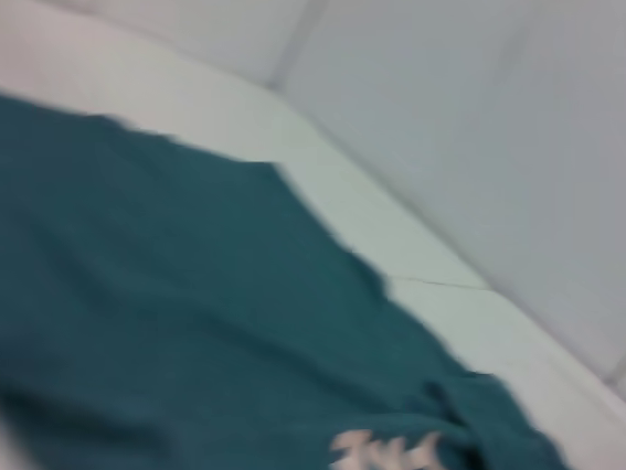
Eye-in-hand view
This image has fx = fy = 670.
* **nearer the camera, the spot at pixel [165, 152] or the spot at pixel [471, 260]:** The spot at pixel [165, 152]
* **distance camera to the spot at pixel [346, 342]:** 0.55 m
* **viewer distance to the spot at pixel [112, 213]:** 0.52 m
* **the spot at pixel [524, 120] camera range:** 0.98 m
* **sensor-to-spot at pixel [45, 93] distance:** 0.66 m
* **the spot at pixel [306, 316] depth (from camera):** 0.55 m
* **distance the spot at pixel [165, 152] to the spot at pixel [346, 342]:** 0.28 m
